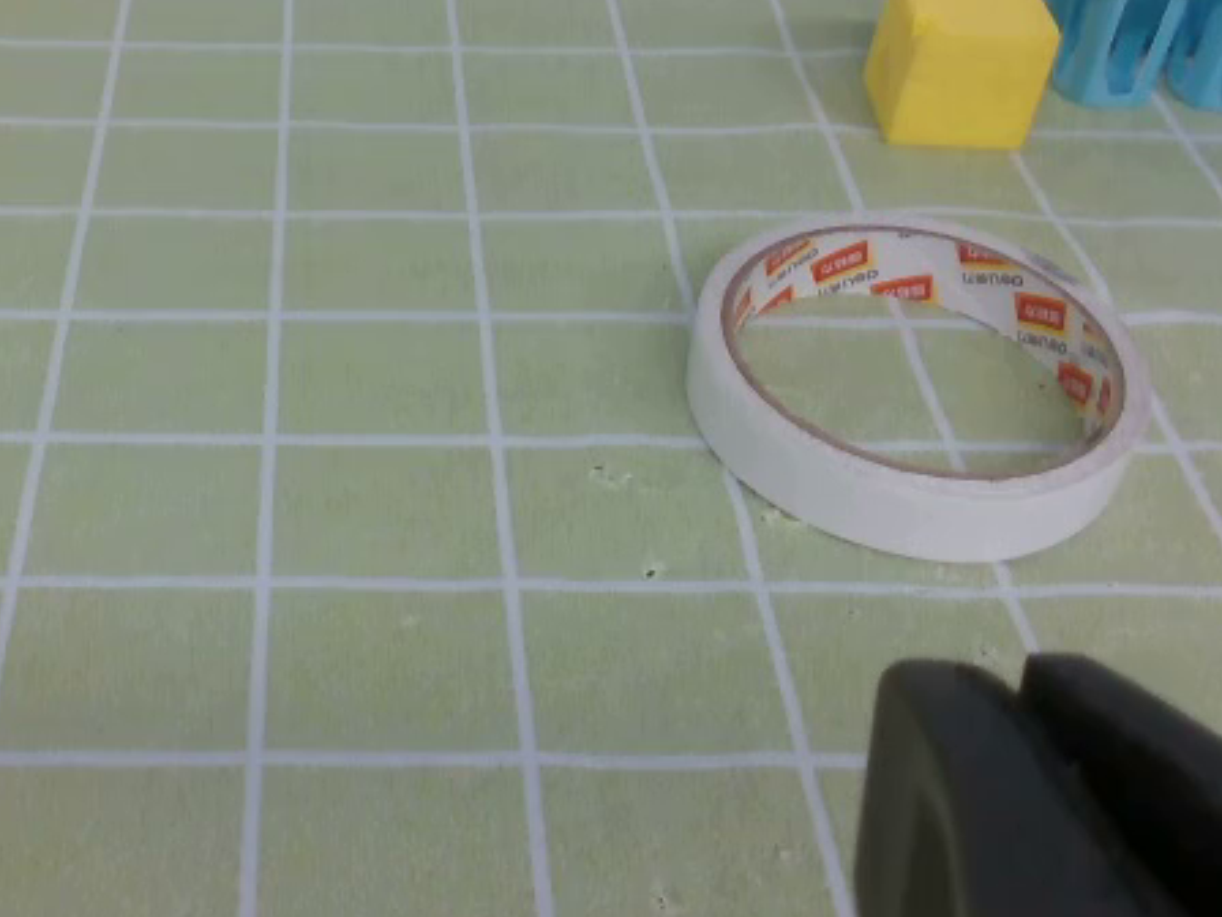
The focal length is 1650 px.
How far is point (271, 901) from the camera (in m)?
0.28
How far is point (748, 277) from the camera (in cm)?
38.5
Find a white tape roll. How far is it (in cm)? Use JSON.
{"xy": [917, 386], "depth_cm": 38.2}
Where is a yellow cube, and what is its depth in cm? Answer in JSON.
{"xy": [961, 53], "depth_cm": 44.1}
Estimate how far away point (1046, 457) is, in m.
0.36
